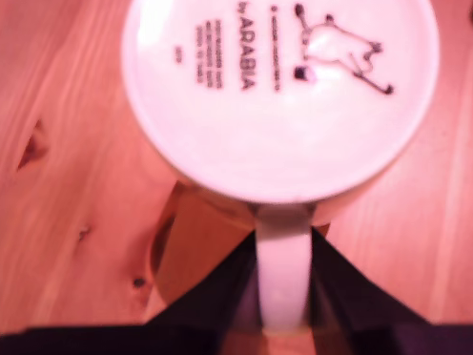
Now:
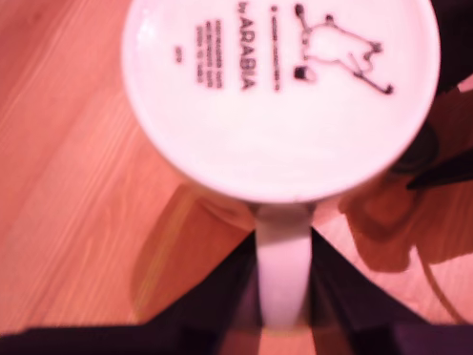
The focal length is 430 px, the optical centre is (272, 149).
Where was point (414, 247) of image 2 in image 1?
hidden
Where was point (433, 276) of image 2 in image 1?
hidden
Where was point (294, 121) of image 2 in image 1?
moved
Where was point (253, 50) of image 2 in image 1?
moved
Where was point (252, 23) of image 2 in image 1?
moved
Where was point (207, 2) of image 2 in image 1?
moved
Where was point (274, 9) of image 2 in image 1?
moved
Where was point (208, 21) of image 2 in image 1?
moved
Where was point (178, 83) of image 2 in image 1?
moved
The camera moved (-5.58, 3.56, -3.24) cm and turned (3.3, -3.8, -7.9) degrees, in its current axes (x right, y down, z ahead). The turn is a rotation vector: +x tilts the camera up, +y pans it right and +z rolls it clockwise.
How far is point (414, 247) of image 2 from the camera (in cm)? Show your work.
In image 1: hidden, so can't triangulate
Estimated depth ≈ 25.1 cm
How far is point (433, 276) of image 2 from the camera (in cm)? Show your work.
In image 1: hidden, so can't triangulate
Estimated depth ≈ 24.6 cm
